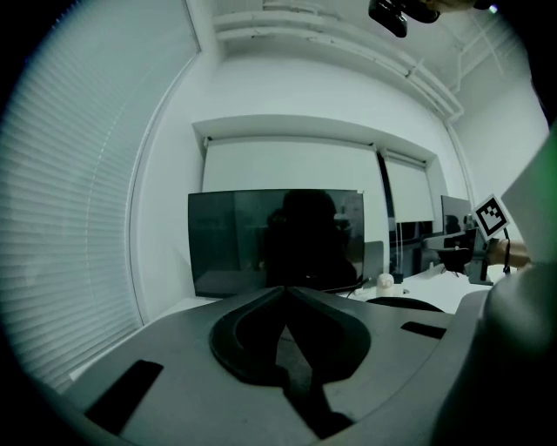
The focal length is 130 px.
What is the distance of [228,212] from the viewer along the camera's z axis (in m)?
0.399

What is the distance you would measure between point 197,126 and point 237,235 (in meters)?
0.802

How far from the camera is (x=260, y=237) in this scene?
0.404m

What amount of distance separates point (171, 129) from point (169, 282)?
74.4 centimetres

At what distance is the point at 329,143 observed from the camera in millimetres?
824

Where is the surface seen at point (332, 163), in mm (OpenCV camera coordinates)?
(348, -399, 808)

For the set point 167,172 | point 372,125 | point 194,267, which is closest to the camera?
point 194,267

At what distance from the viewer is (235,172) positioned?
0.760m

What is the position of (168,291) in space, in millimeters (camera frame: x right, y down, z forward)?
(-512, 315, 453)

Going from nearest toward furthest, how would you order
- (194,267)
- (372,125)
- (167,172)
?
(194,267), (167,172), (372,125)

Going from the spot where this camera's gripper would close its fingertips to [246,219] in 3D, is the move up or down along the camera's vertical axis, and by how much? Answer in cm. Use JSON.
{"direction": "up", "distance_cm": 6.2}

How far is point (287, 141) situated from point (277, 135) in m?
0.088

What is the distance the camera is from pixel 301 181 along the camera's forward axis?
2.561ft

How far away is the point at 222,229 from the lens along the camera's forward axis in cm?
39.8

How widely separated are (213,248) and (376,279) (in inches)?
30.31

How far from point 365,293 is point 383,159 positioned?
3.584 ft

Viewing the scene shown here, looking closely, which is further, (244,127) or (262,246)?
(244,127)

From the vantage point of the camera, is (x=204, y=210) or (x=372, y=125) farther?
(x=372, y=125)

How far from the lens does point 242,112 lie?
63.9 centimetres

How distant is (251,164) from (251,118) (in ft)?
0.945

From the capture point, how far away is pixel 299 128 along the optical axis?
76.1 cm

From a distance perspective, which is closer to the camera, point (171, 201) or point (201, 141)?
point (171, 201)

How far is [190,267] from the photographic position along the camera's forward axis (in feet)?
2.081

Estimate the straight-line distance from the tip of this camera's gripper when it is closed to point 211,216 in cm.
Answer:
37.5

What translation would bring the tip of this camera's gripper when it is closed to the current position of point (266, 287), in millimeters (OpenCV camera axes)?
(-52, 158, 294)

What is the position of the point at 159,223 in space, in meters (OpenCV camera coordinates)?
(-0.523, 0.004, 0.453)

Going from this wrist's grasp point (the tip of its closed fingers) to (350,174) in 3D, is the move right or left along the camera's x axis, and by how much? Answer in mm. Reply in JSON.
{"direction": "right", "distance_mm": 471}
